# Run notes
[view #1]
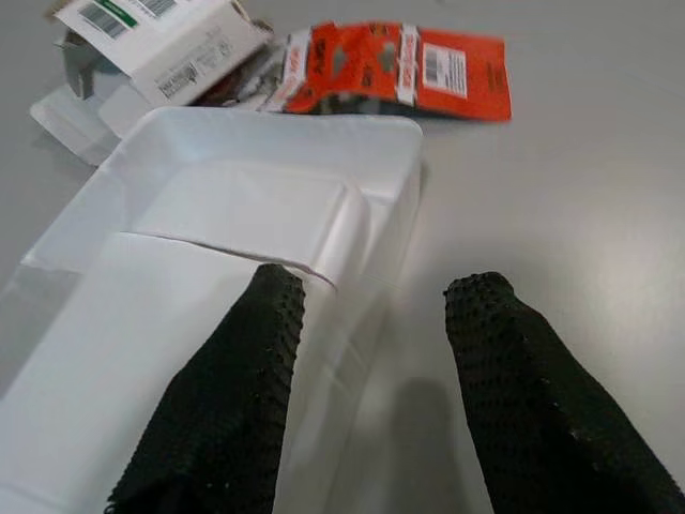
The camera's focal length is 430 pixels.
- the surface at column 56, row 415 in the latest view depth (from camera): 102mm
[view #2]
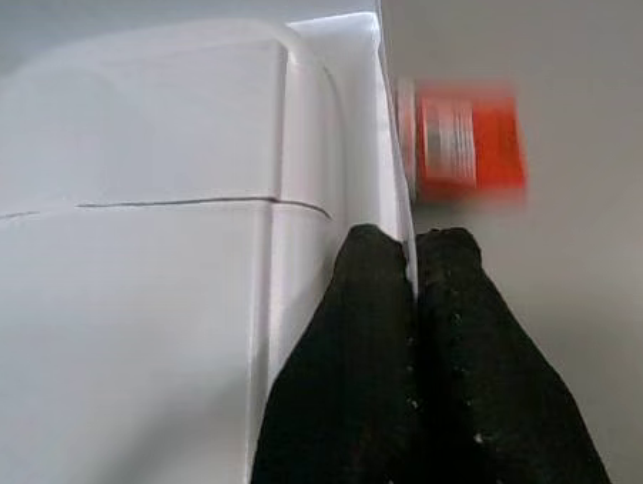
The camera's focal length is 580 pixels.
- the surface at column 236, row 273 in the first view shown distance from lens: 122mm
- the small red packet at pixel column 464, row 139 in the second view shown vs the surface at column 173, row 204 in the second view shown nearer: the surface at column 173, row 204 in the second view shown
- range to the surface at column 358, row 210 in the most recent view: 103mm
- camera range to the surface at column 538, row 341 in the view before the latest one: 70mm
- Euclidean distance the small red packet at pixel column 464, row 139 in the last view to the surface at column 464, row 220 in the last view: 42mm
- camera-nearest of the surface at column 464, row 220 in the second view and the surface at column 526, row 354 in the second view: the surface at column 526, row 354 in the second view
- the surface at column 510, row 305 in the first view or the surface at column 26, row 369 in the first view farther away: the surface at column 26, row 369 in the first view
